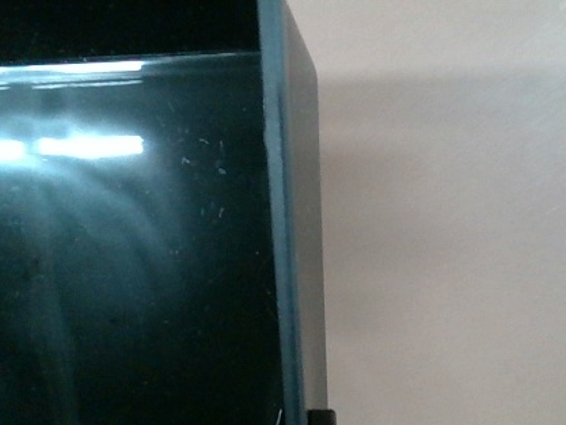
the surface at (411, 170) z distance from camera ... 32 cm.
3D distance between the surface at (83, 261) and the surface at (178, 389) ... 7 cm.
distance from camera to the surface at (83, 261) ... 23 cm.
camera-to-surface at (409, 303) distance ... 33 cm.
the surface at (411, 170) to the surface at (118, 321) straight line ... 19 cm.
